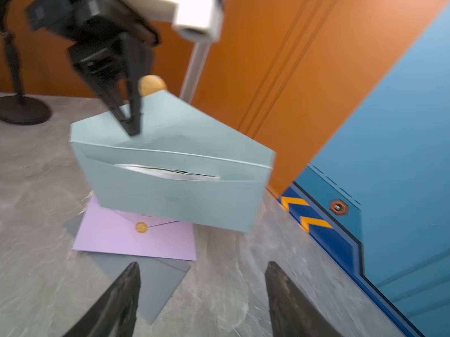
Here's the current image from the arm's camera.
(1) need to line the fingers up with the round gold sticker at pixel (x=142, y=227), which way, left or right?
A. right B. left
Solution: B
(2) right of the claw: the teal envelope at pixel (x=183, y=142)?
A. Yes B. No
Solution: B
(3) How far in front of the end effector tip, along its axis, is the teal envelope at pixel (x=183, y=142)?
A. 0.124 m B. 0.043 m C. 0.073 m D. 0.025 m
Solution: A
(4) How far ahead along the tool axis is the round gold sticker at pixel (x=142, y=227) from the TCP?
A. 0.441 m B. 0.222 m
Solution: B
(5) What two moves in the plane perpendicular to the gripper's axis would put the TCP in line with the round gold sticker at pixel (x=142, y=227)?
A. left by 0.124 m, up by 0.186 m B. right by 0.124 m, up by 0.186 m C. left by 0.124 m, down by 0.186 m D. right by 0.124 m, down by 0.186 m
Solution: C
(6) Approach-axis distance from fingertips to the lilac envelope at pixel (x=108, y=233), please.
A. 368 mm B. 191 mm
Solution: B
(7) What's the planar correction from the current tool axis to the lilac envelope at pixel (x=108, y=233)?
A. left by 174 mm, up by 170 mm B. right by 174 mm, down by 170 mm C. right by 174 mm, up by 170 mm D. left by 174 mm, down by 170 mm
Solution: D
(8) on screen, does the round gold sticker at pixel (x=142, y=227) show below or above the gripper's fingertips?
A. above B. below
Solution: A
